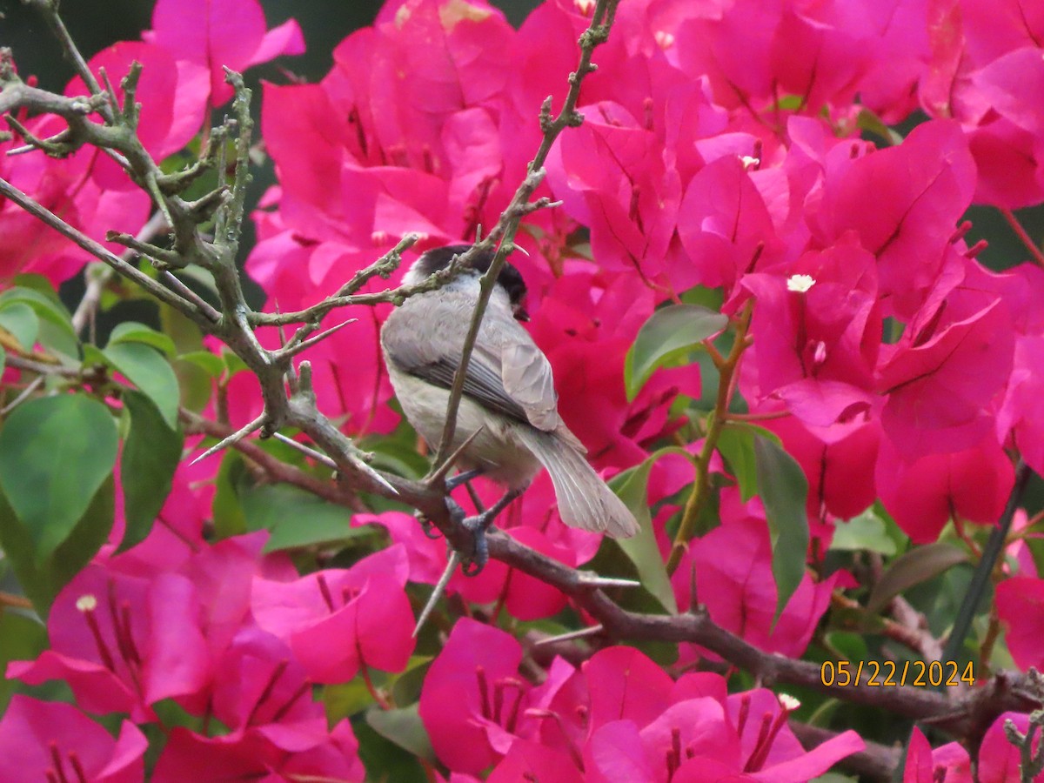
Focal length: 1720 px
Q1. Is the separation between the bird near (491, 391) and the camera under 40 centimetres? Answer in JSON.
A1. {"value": false}

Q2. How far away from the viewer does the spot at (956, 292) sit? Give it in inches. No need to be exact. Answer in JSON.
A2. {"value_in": 18}

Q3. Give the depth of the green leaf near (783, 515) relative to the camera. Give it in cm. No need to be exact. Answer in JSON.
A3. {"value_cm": 46}

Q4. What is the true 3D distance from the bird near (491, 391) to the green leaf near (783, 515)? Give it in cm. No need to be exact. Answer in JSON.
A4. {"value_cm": 15}

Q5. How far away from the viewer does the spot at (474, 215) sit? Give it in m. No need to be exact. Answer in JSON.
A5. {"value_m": 0.53}

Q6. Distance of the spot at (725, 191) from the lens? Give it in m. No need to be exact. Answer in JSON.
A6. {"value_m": 0.47}

